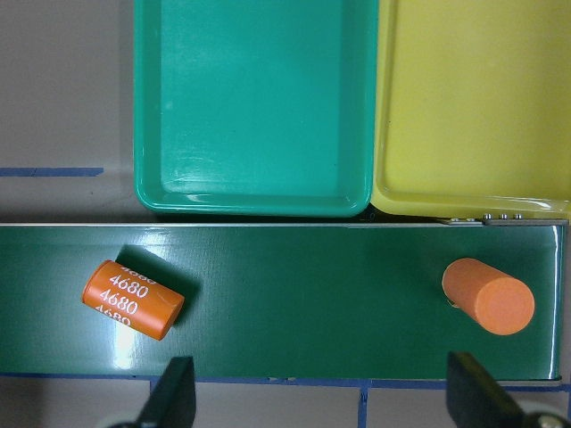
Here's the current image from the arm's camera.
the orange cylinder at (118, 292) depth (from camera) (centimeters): 37.9
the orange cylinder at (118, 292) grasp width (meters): 0.045
